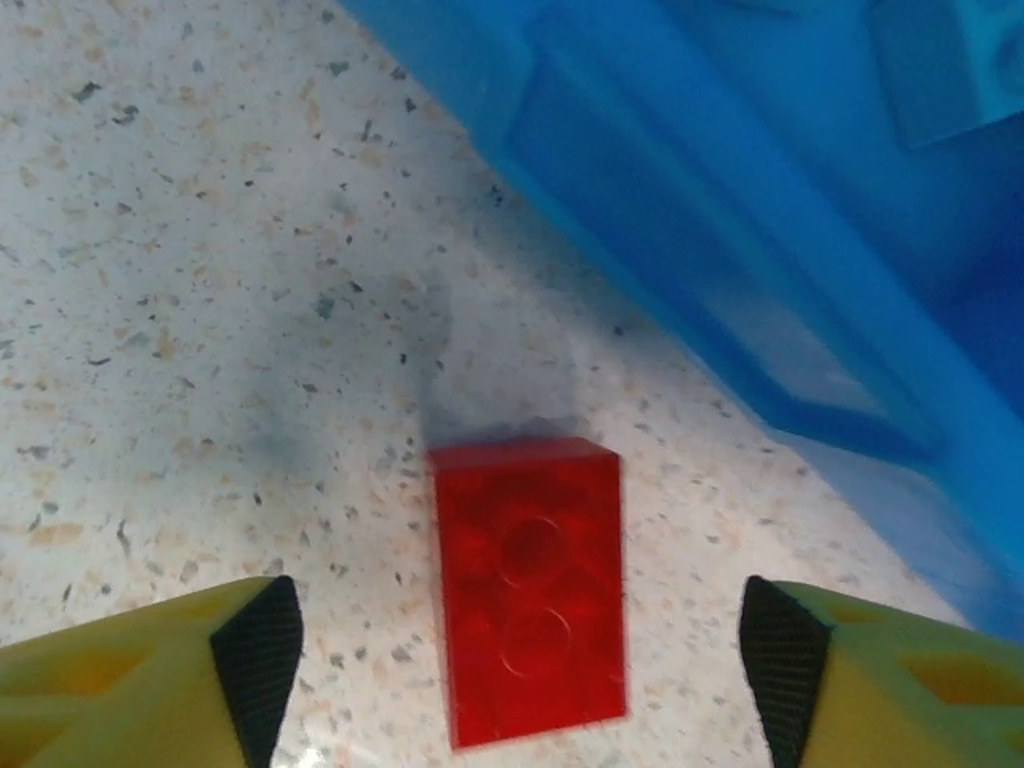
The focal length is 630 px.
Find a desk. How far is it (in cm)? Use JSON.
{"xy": [162, 320], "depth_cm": 10.9}
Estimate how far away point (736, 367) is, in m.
0.103
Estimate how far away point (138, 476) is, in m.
0.110
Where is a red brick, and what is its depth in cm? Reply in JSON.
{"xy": [528, 615], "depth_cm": 10.5}
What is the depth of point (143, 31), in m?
0.105
